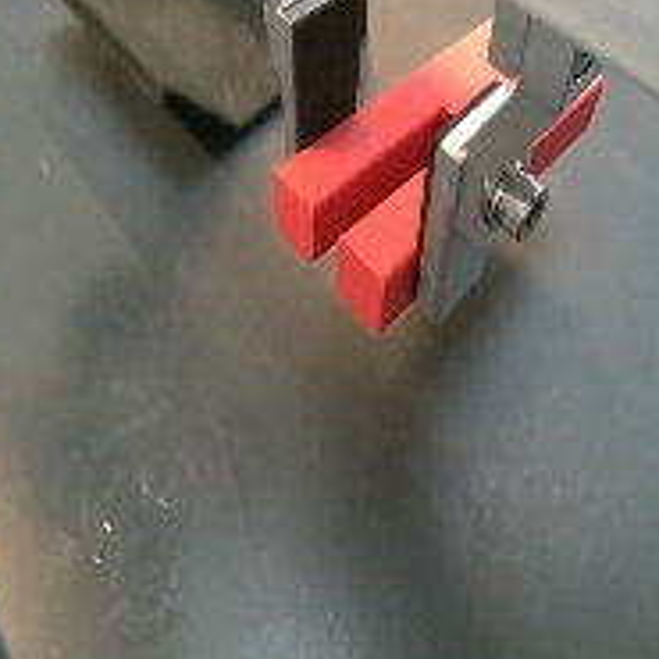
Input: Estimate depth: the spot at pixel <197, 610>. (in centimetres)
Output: 15.7 centimetres
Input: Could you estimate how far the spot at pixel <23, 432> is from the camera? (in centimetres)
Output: 18.7 centimetres
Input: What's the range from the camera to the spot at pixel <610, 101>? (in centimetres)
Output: 23.5 centimetres
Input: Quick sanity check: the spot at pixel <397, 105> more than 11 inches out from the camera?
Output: no
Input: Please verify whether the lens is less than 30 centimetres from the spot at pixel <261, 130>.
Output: yes
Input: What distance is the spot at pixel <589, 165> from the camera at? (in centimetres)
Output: 22.0 centimetres
